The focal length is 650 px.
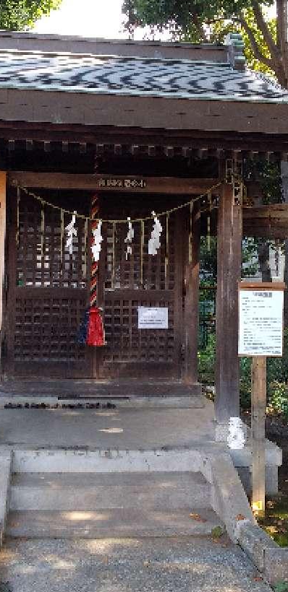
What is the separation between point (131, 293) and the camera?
29.5 feet

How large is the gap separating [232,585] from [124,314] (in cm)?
478

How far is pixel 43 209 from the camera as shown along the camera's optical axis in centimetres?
868

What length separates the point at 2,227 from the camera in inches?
264

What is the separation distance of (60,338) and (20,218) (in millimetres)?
1722

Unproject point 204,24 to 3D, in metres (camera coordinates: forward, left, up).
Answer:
(16.67, -1.56, 7.02)

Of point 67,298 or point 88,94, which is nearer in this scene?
point 88,94

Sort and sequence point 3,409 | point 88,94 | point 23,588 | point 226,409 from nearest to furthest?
1. point 23,588
2. point 88,94
3. point 226,409
4. point 3,409

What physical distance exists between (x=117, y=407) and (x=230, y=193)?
3309 mm

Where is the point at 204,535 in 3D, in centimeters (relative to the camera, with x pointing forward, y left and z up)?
(565, -51, -202)

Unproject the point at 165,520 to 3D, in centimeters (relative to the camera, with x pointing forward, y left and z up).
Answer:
(581, -18, -196)

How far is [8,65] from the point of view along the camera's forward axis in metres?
7.83

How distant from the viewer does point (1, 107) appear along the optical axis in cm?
587

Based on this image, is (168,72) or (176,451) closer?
(176,451)

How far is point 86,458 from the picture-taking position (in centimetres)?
644

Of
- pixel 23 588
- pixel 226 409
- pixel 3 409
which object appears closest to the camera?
pixel 23 588

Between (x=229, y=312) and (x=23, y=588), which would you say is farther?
(x=229, y=312)

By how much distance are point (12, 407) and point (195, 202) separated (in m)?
3.60

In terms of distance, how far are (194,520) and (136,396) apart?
3.09 metres

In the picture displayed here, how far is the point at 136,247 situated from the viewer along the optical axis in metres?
9.03

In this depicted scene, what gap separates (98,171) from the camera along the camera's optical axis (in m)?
8.19

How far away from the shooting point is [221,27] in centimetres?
1839

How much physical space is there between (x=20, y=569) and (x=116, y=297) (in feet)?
15.2
